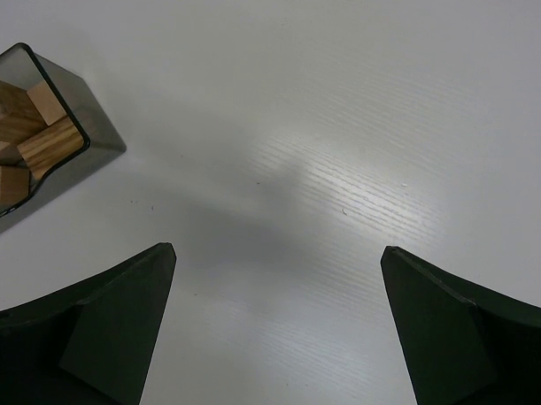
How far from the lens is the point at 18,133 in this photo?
0.257 m

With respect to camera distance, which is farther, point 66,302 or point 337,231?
point 337,231

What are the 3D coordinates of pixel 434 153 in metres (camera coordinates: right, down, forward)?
(0.134, -0.040, 0.279)

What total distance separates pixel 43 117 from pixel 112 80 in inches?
2.31

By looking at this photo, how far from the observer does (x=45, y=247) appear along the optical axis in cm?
30.1

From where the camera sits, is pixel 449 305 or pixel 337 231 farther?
pixel 337 231

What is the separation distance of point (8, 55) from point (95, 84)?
0.191 ft

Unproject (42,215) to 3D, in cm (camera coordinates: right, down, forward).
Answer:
(-19.4, 1.1, 30.0)

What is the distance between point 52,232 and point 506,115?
1.278ft

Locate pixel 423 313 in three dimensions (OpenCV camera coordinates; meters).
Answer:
(0.047, 0.034, 0.104)

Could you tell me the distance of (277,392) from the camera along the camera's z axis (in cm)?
30.0

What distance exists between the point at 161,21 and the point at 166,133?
0.090 metres

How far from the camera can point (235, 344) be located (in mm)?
299

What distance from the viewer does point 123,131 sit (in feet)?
0.954

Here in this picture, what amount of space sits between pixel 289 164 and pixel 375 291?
0.129 m

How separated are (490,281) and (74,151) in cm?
33.6

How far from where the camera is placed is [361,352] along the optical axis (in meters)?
0.293

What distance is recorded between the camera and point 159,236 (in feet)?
0.969

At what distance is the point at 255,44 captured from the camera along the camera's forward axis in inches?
11.04

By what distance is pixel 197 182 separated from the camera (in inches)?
11.44
